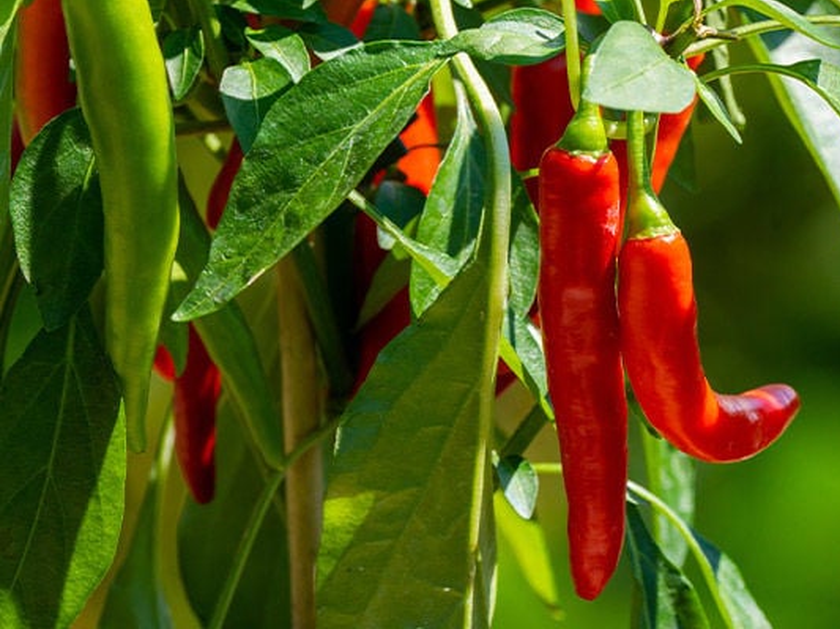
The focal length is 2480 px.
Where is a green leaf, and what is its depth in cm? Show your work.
Pixel: (232, 347)
Opposite edges: (182, 193), (279, 467)
Span in pixels = √((279 - 182)² + (467 - 193)²) = 291 px
True span ≈ 6.7 cm
Depth = focal length × true span / span in pixels = 2480 × 6.7 / 291 = 57.1 cm
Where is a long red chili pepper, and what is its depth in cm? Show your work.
Pixel: (587, 339)
Opposite edges: (577, 112), (596, 595)
Span in pixels = √((596 - 577)² + (595 - 112)²) = 483 px
True span ≈ 9.7 cm
Depth = focal length × true span / span in pixels = 2480 × 9.7 / 483 = 49.8 cm
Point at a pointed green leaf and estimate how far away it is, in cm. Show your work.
Pixel: (311, 160)
Opposite edges: (178, 317), (412, 43)
Span in pixels = √((412 - 178)² + (317 - 43)²) = 360 px
True span ≈ 7.0 cm
Depth = focal length × true span / span in pixels = 2480 × 7.0 / 360 = 48.2 cm
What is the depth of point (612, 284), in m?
0.503
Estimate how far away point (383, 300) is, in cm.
58.6
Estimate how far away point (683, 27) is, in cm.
52.0
